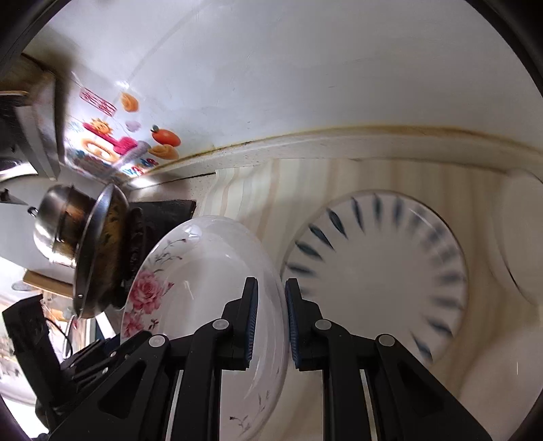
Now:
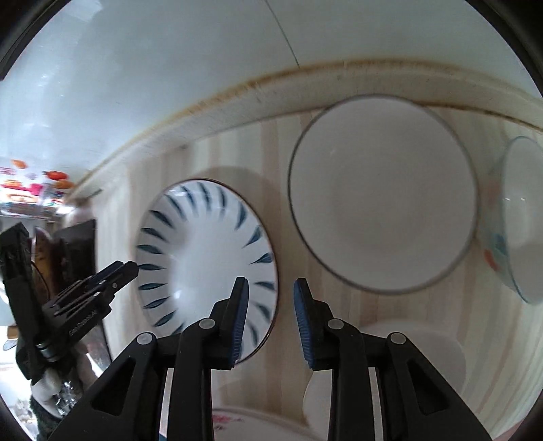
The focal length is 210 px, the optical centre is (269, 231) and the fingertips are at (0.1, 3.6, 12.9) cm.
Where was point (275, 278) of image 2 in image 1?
[463, 299]
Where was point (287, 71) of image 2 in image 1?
[473, 131]
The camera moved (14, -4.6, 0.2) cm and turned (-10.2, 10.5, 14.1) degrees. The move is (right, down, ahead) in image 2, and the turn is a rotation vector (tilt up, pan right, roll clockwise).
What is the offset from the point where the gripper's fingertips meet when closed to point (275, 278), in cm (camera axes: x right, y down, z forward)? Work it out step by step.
Same point in image 1: (463, 299)
Lens distortion: too large to triangulate
Depth ≈ 17.1 cm
Right of the camera = (x - centre x) * depth / focal length = (275 - 269) * 17.1 / 210 = 0.5 cm
Down from the camera = (y - centre y) * depth / focal length = (278 - 231) * 17.1 / 210 = 3.8 cm
From the fingertips = (right, down, depth) - fingertips = (0.5, 3.8, 17.1) - (0.1, 3.6, 12.9) = (0.4, 0.2, 4.2) cm
Is that point where the fingertips would close? no
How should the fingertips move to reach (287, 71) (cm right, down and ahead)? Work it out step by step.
Same point in image 1: (473, 131)
Lens distortion: too large to triangulate
Depth ≈ 11.4 cm
Right of the camera ≈ 1.2 cm
Down from the camera ≈ -11.1 cm
From the fingertips = (right, down, depth) - fingertips = (1.2, -11.1, 11.4) - (0.1, 3.6, 12.9) = (1.1, -14.7, -1.5) cm
Is that point where the fingertips would close? no
